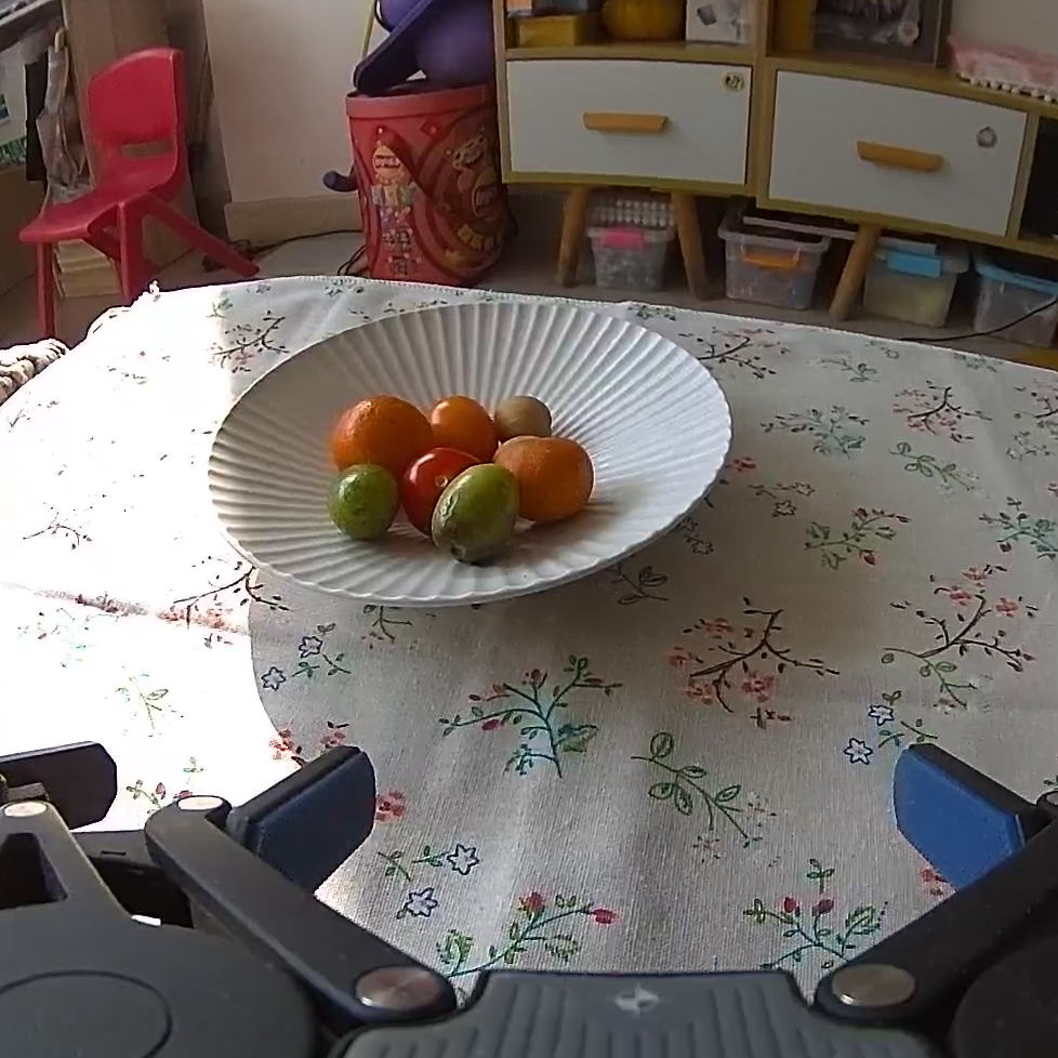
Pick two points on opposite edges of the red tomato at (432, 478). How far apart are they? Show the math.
Real size ≈ 2.9 cm
Opposite edges: (405, 514), (454, 449)
Size in the image = sqrt((454 - 405)^2 + (514 - 449)^2) = 81 px
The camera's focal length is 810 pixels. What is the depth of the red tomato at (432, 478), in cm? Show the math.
Depth = focal length * real size / size in the image = 810 * 2.9 / 81 = 29.0 cm
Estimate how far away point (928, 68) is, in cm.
97.1
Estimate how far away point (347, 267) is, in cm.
129.5
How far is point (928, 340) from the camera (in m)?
1.150
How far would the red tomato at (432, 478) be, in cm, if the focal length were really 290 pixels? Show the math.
Depth = focal length * real size / size in the image = 290 * 2.9 / 81 = 10.4 cm
